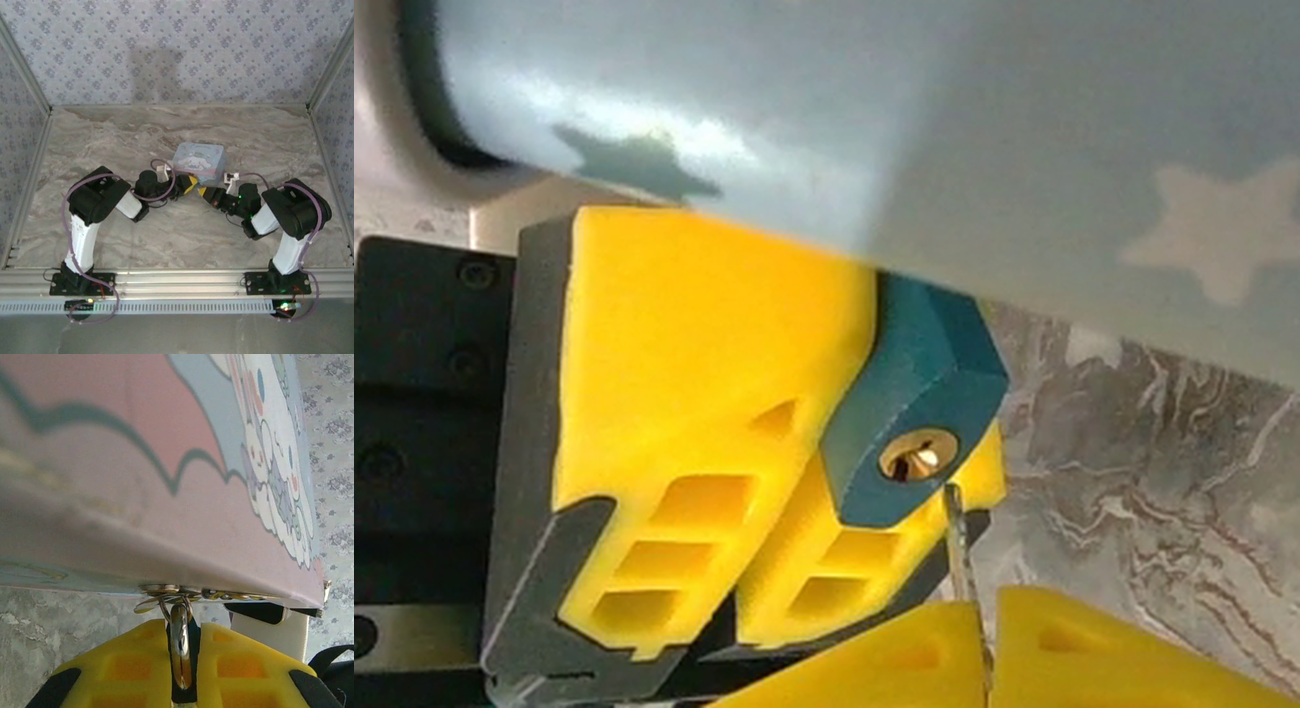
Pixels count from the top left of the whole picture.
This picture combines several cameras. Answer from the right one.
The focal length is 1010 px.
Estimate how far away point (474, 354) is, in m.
0.14
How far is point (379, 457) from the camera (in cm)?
13.0
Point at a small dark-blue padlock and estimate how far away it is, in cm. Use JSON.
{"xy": [909, 395], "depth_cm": 9.0}
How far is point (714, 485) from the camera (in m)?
0.10
